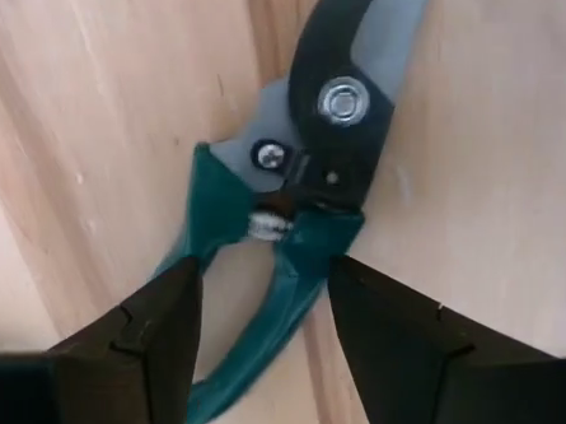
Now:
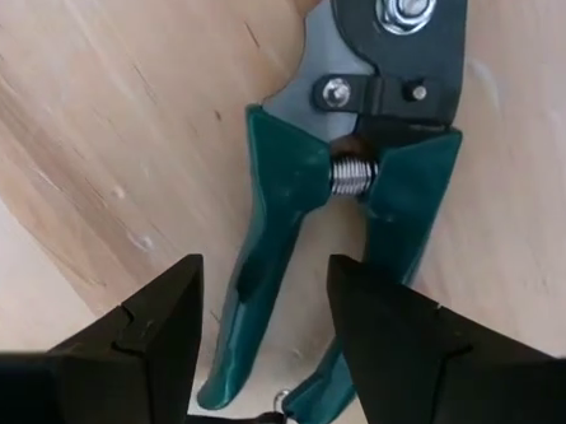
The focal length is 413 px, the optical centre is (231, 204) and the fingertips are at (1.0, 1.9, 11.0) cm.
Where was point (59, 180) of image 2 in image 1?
[31, 152]
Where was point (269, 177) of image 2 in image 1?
[198, 206]
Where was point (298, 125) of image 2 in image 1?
[234, 171]
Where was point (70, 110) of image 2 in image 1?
[56, 98]
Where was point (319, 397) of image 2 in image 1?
[199, 402]
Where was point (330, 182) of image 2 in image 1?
[247, 225]
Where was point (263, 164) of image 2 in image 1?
[196, 195]
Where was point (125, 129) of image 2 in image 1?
[97, 127]
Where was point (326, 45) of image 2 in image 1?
[273, 115]
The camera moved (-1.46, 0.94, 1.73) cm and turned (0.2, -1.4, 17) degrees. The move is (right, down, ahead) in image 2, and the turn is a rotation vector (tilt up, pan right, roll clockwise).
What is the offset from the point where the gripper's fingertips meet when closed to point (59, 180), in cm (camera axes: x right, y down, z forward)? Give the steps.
Match in image 1: (31, 152)
Lens distortion: small
Without the rotation = (31, 152) rotated by (-0.2, 1.4, -17) degrees = (37, 213)
Disparity in y = 213 - 180 = 33 px
Pixels from centre = 213 - 204 = 9 px
Depth = (focal length · move down - pixels from centre · move ahead) / disparity = (413 · 0.94 - 9 · 1.73) / 33 = (388.22 - 15.57) / 33 = 372.65 / 33 = 11.3 cm
Right of the camera = (x - centre x) · depth / focal length = (59 - 231) · 11.3 / 413 = -4.7 cm
Down from the camera = (y - centre y) · depth / focal length = (180 - 204) · 11.3 / 413 = -0.7 cm
From the fingertips = (right, down, depth) - fingertips = (-4.7, -0.7, 11.3) - (1.0, 1.9, 11.0) = (-5.7, -2.6, 0.3) cm
If I closed now, would that point be between the fingertips? no
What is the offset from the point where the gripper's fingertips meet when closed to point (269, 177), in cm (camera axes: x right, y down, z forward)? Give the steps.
Match in image 1: (198, 206)
Lens distortion: small
Without the rotation = (198, 206) rotated by (-0.2, 1.4, -17) degrees = (210, 215)
Disparity in x = 210 - 269 = -59 px
Pixels from centre = 210 - 231 = -21 px
Depth = (focal length · move right - pixels from centre · move ahead) / disparity = (413 · (-1.46) - (-21) · 1.73) / (-59) = (-602.98 - (-36.33)) / (-59) = -566.65 / (-59) = 9.6 cm
Right of the camera = (x - centre x) · depth / focal length = (269 - 231) · 9.6 / 413 = 0.9 cm
Down from the camera = (y - centre y) · depth / focal length = (177 - 204) · 9.6 / 413 = -0.6 cm
From the fingertips = (right, down, depth) - fingertips = (0.9, -0.6, 9.6) - (1.0, 1.9, 11.0) = (-0.1, -2.5, -1.4) cm
If I closed now, would that point be between the fingertips? no
